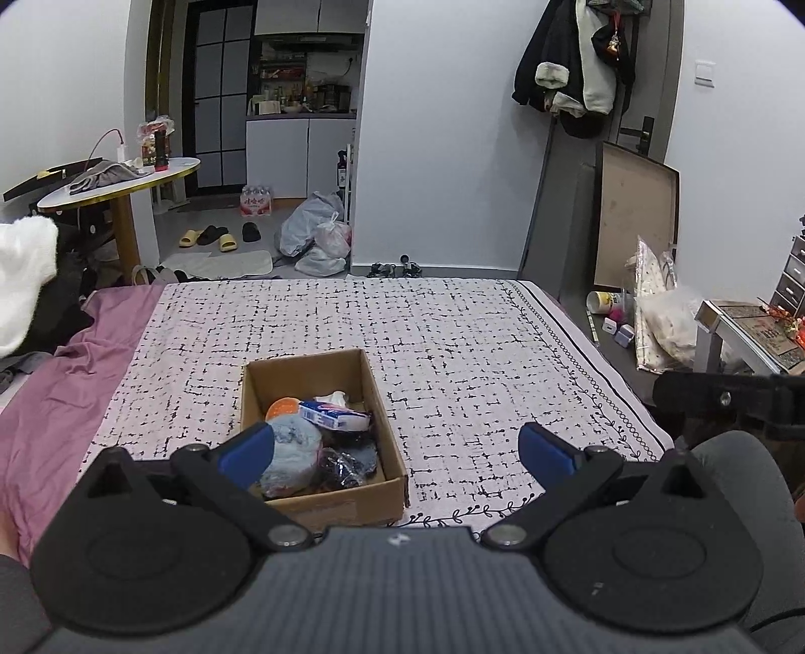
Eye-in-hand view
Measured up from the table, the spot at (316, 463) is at 62 millimeters.
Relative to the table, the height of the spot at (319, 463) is 62 millimeters.
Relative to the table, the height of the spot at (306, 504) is 93 millimeters.
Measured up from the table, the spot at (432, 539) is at 328 millimeters.
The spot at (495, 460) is 0 millimeters above the table.
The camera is 390 millimeters above the table.
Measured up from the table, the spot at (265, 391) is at 54 millimeters.
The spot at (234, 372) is 0 millimeters above the table.
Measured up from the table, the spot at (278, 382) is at 69 millimeters.
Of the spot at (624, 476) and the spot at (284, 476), the spot at (284, 476) is lower.
